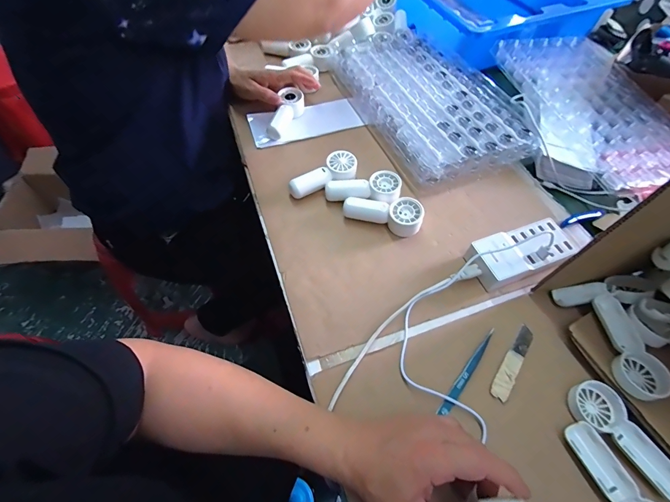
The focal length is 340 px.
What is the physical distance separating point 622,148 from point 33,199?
162.4 centimetres

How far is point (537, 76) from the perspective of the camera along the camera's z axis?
0.63 metres

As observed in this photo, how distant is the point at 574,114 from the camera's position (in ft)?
1.89

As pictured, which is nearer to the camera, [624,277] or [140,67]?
[624,277]

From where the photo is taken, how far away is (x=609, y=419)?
1.144 ft

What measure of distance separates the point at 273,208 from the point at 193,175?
0.716 feet

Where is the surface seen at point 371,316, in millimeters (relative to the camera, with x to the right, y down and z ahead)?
(45, 81, 412)

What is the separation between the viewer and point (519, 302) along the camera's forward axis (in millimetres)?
428

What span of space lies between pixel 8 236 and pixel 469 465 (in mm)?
1349

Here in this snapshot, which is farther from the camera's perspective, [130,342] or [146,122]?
[146,122]

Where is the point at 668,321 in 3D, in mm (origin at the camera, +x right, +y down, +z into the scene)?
(365, 77, 369)

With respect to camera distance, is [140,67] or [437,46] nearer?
[140,67]

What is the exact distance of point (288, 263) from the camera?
17.81 inches

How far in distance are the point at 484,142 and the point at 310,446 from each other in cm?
48.4

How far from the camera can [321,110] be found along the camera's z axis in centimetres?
62.2

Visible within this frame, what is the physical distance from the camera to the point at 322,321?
411mm

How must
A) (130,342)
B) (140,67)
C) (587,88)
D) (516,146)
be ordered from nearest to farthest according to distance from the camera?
(130,342)
(140,67)
(516,146)
(587,88)

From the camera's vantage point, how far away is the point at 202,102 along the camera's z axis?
0.54 metres

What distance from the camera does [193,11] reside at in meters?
0.43

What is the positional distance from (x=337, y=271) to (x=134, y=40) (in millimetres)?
407

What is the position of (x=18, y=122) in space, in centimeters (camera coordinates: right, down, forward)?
(-112.7, -45.7, 119.7)

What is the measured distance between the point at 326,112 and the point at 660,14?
0.77 metres

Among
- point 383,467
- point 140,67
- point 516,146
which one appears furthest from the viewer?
point 516,146
